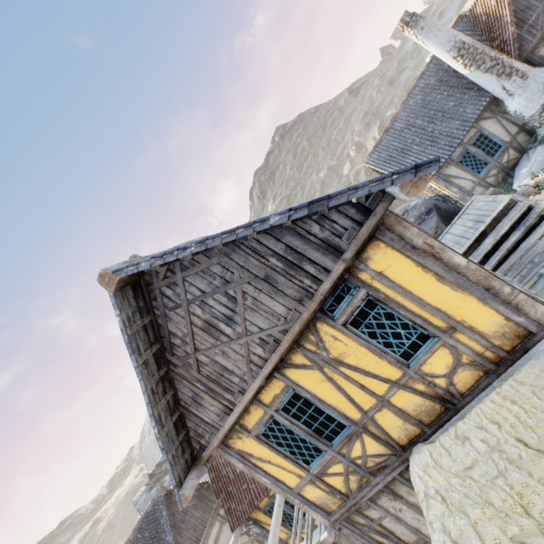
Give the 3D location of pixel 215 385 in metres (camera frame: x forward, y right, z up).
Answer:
(5.04, -1.05, -2.10)

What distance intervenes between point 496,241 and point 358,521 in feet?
22.5

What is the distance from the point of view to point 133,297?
4.55m

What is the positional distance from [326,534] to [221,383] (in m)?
4.06

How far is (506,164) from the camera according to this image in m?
12.7

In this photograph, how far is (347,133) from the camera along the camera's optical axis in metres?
74.6

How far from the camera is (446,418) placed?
178 inches

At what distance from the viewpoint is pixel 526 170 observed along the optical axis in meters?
11.4

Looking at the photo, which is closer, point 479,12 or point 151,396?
point 151,396

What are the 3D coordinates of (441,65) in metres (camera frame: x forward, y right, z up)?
(13.45, 8.39, 10.19)

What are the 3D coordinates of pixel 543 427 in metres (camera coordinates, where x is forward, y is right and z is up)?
(3.16, 3.15, -1.80)

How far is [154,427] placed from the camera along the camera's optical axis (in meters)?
4.75

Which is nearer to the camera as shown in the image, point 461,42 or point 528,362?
point 528,362

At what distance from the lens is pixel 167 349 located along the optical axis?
199 inches

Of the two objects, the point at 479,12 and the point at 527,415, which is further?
the point at 479,12

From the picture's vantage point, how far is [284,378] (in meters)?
4.99

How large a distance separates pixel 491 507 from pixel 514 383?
5.08 ft

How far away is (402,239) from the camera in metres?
4.02

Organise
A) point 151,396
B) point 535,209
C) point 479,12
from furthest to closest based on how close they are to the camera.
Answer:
1. point 479,12
2. point 535,209
3. point 151,396

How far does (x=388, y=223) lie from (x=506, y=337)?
8.04 ft

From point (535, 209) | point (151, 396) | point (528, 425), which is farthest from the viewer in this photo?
point (535, 209)

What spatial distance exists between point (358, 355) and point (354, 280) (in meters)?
1.34

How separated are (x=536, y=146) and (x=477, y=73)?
406cm
